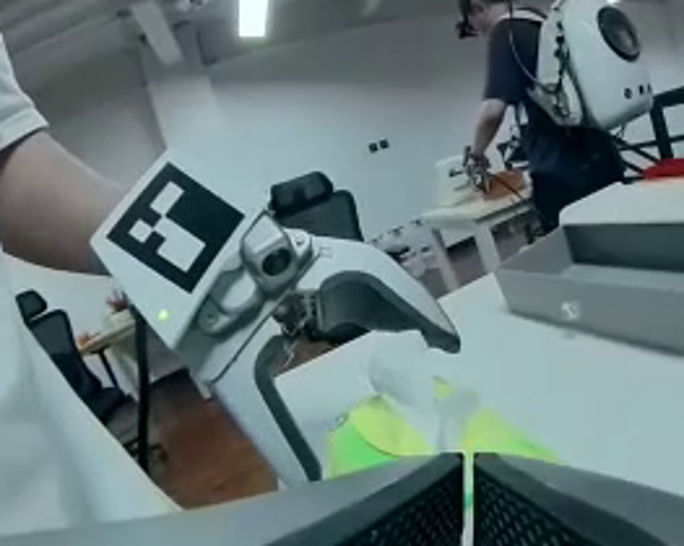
[INFO] point (368, 219) depth (from camera): 3.9 metres.
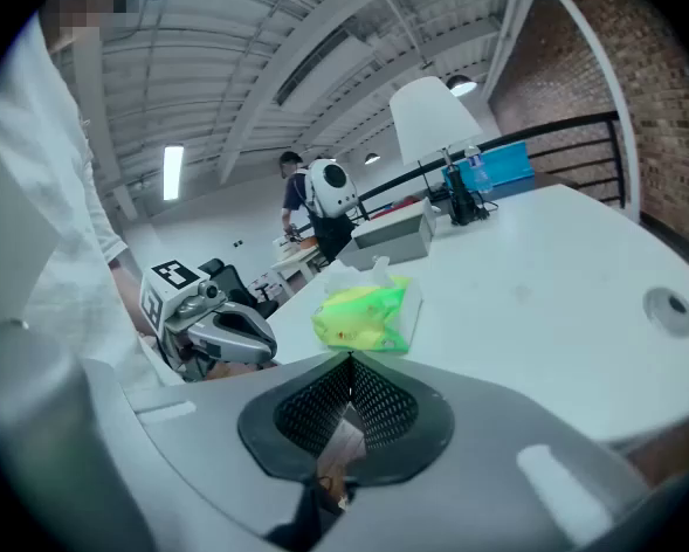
[INFO] point (262, 255) depth (from camera): 3.6 metres.
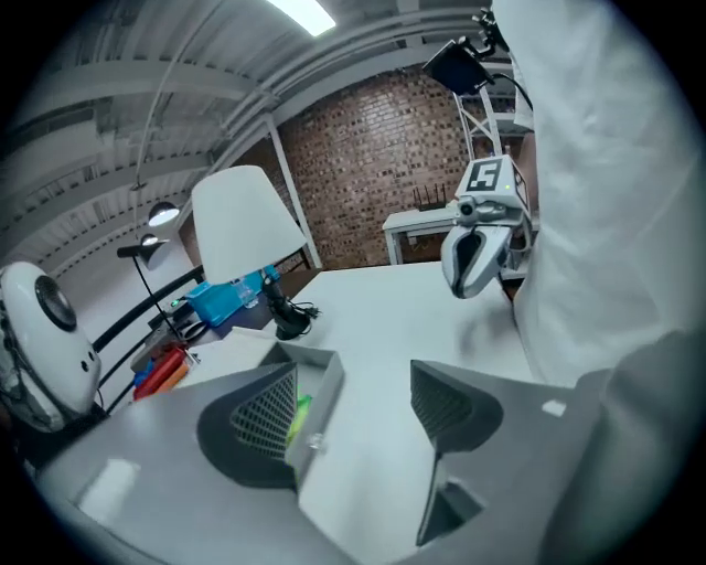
[INFO] point (345, 253) depth (from camera): 2.4 metres.
